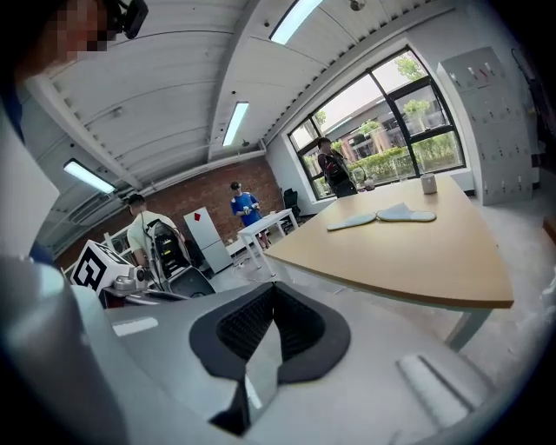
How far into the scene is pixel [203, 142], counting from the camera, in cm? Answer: 242 centimetres.
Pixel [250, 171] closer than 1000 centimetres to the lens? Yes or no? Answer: Yes.
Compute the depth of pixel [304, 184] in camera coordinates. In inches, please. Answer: 140 inches.
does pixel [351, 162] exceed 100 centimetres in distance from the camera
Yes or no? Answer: Yes.
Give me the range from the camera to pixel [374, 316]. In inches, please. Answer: 26 inches.
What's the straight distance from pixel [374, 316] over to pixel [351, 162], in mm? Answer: 2934 millimetres.
